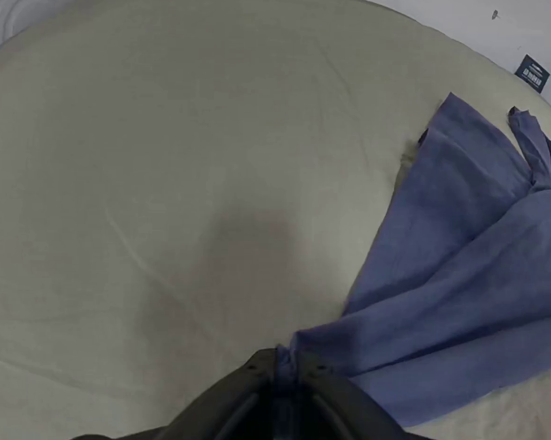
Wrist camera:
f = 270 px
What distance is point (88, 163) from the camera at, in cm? Estimated at 17.1 cm.
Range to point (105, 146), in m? About 0.181 m.
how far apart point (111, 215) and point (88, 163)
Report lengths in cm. roughly 6.0 cm
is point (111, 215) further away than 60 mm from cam yes
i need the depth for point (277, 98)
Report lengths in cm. About 23.0 cm.
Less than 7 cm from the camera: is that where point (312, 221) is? no
